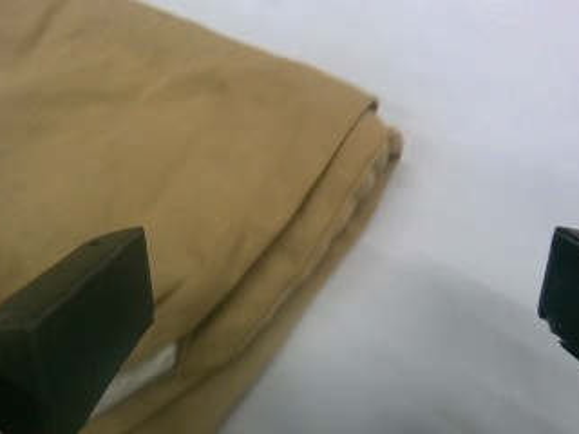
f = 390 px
The spot at pixel [161, 281] or the spot at pixel [496, 62], farther from camera? Answer: The spot at pixel [496, 62]
How far into the scene is the spot at pixel [518, 131], counting from the camera? Answer: 14.1 centimeters
What depth would a depth sensor at the camera report for the spot at pixel [31, 49]? Answer: 16.8 centimeters
Not the pixel distance, the real one: how far is the spot at pixel [31, 49] from the spot at pixel [212, 103]? Answer: 8.9 centimeters
How far is the spot at pixel [482, 279] from where the picture was taken? Answer: 12.5 centimeters
Tell me how far into the scene the spot at pixel [174, 208] sits, measured from the camera. Answer: 13.0 centimeters
How far off is the spot at pixel [212, 103] from whoever took this picture? Answer: 14.2 centimeters
